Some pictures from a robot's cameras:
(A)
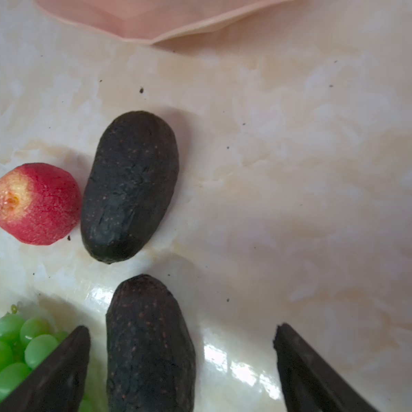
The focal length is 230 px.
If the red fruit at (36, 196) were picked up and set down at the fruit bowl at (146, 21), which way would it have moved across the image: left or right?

right

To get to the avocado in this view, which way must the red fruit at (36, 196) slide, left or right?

right

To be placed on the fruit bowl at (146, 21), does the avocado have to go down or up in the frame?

up

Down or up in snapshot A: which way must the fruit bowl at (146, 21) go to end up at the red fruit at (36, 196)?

down

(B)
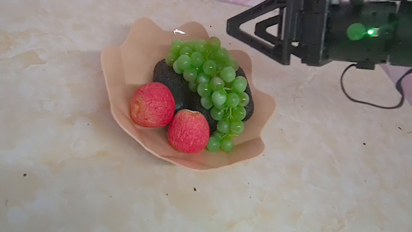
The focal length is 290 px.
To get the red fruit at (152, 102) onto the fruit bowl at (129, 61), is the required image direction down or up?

up

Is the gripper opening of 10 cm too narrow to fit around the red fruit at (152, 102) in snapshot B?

no

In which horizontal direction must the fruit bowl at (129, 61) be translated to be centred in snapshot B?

right

